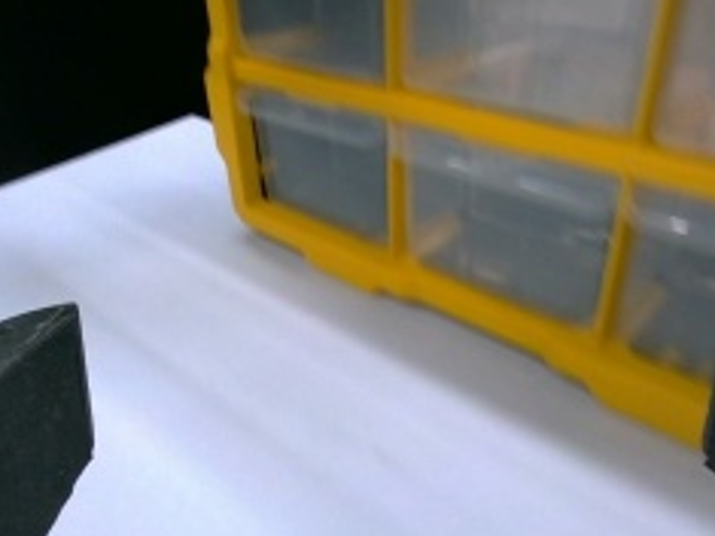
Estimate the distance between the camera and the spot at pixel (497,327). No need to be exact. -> Approx. 33 centimeters.
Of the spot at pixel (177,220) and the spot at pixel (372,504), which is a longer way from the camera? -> The spot at pixel (177,220).
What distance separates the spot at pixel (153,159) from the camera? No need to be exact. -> Approx. 59 centimeters.
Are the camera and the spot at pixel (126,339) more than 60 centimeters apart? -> No.
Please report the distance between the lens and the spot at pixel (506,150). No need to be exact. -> Approx. 29 centimeters.
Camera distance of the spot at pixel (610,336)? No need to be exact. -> Approx. 30 centimeters.
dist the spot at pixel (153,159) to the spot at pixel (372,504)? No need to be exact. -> Approx. 42 centimeters.
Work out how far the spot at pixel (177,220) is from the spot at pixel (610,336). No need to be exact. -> Approx. 31 centimeters.
